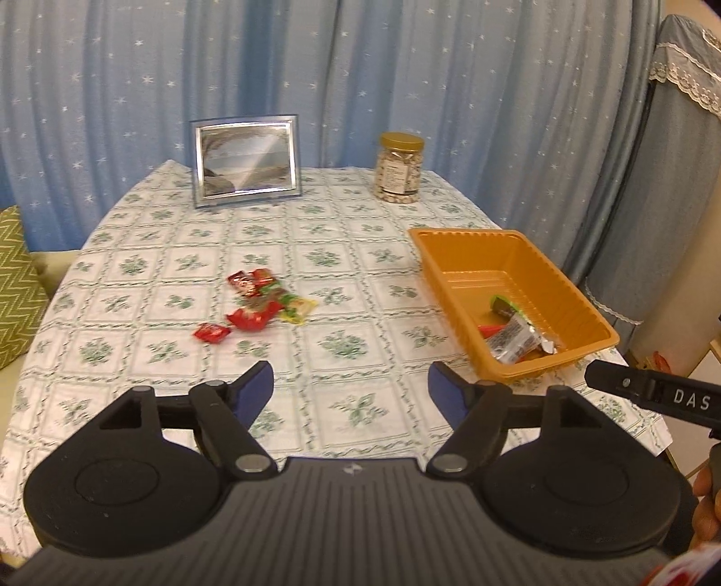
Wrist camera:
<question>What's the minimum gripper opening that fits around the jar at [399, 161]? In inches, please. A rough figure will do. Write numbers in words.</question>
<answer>four inches</answer>
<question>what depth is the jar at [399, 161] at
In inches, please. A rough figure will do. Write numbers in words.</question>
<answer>twenty-six inches</answer>
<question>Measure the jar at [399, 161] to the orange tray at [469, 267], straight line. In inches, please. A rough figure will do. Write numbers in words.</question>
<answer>eleven inches</answer>
